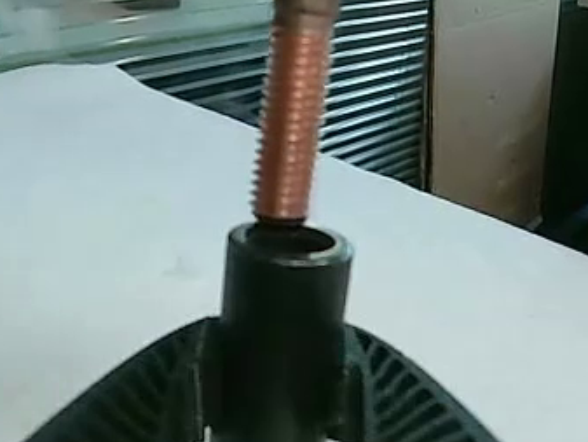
In this image, the depth of the point at x=28, y=290 is roughly 16.2 inches.
The camera is separated from the black sleeve at x=283, y=339 by 4.8 inches.
As the crow flies, the point at x=320, y=364 to the black sleeve at x=283, y=339 is 0.3 inches.
With the point at x=320, y=364 set to zero depth, the point at x=128, y=262 sits at 12.6 inches.
In camera coordinates, the point at x=297, y=138 has a depth of 4.8 inches.
Measured in 3D, the distance from the point at x=482, y=245 to the point at x=295, y=315 is 15.1 inches.
Of the point at x=482, y=245 and the point at x=218, y=149, the camera is closer to the point at x=482, y=245.
